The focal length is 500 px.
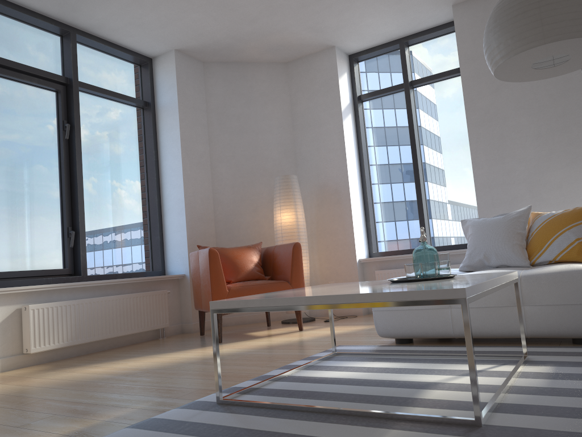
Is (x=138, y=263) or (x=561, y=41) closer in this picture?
(x=561, y=41)

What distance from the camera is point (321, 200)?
5689 millimetres

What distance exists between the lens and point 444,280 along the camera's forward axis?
2.26 metres

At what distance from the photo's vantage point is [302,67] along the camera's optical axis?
589 centimetres

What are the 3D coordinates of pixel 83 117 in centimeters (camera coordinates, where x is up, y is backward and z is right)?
(98, -488, -200)

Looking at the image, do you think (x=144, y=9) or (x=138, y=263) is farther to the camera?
(x=138, y=263)

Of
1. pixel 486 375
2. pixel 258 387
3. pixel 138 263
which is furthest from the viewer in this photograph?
pixel 138 263

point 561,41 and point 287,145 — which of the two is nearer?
point 561,41

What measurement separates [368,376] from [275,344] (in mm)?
1498

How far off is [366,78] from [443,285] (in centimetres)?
456

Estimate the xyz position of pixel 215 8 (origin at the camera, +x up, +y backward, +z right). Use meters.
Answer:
(1.94, -4.66, -0.70)

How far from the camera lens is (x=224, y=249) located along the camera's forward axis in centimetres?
472

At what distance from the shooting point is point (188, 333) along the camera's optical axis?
16.8 ft

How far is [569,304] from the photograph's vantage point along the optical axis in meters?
2.73

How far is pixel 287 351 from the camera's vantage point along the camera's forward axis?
11.2 ft

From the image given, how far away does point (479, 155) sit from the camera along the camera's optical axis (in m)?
4.79

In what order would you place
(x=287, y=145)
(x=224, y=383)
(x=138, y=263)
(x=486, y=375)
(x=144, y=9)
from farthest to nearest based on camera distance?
(x=287, y=145), (x=138, y=263), (x=144, y=9), (x=224, y=383), (x=486, y=375)

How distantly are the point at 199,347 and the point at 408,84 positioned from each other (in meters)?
3.56

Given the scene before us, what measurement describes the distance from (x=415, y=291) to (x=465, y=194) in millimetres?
3889

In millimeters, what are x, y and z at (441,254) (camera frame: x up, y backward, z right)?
(-172, -2436, 729)

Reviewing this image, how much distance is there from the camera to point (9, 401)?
2625 millimetres

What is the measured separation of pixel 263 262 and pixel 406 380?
2876mm

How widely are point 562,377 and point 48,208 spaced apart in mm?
4100
